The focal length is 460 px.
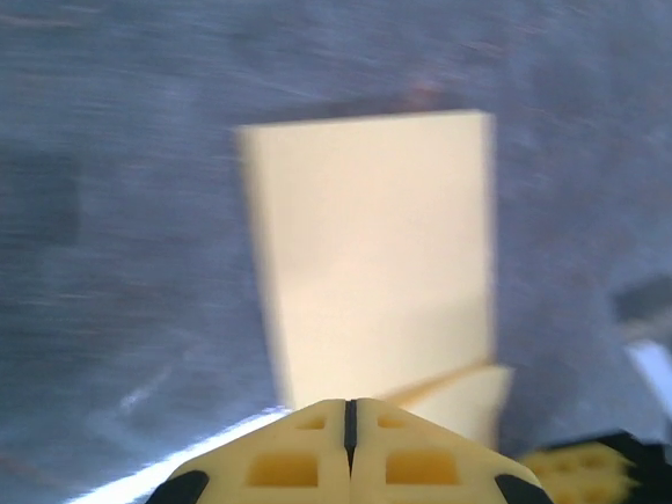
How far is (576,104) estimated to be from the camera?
21.5cm

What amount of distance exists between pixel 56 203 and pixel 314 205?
0.066m

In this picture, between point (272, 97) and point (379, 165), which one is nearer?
point (272, 97)

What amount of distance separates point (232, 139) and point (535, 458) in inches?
7.31

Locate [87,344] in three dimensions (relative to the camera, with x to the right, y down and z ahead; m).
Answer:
(-0.057, 0.021, 0.105)

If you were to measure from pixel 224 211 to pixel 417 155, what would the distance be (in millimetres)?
73

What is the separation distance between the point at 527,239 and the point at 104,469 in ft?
0.587

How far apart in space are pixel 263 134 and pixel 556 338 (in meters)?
0.181

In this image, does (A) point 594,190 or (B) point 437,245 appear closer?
(B) point 437,245

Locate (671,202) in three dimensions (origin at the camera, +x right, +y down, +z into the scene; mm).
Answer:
(222, -33, 294)

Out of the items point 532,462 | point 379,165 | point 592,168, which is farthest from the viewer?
point 592,168

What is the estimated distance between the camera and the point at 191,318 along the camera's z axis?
118 millimetres

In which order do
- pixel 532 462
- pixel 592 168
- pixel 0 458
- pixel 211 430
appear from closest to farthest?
pixel 0 458 → pixel 211 430 → pixel 532 462 → pixel 592 168

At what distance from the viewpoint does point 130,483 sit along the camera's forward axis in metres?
0.113

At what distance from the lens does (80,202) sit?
0.333 ft

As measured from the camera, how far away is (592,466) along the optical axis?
18.1cm

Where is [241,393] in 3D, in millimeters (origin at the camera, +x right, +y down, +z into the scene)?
(-27, 40, 129)

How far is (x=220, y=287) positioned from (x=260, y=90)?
0.054 m

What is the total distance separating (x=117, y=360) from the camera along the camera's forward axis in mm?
109

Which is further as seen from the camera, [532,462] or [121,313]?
[532,462]

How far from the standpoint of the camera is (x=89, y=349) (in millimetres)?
105

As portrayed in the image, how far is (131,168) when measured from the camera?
0.107 meters

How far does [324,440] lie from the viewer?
72 mm
